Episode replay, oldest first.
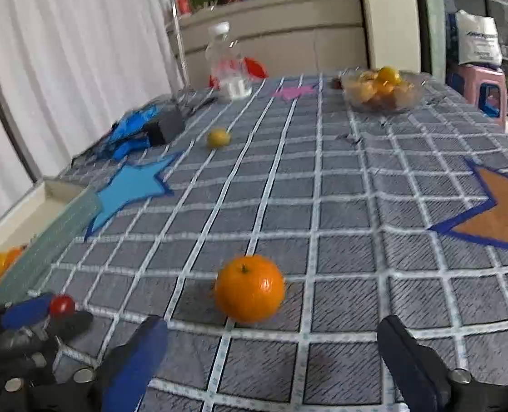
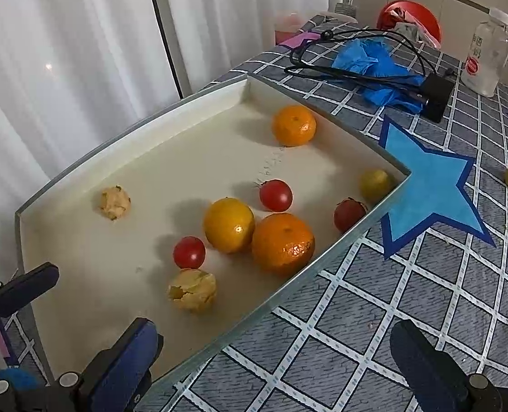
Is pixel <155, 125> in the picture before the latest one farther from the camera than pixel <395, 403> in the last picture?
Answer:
yes
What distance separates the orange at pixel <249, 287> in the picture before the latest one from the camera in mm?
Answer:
around 132 mm
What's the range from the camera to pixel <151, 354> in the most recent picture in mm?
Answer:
around 95 mm
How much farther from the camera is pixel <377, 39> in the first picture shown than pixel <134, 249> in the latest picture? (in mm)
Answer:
954 mm
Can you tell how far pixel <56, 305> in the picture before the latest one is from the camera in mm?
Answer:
around 168 mm
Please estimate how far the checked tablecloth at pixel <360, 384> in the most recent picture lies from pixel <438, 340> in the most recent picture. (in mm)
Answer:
around 61 mm
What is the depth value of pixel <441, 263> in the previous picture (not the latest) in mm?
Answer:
around 142 mm
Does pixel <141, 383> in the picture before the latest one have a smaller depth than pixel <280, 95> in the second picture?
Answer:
yes
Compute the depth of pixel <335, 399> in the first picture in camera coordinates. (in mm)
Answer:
around 100 mm
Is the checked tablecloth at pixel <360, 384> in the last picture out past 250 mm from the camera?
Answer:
no
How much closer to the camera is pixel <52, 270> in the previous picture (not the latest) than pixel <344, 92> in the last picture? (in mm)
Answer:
84 mm
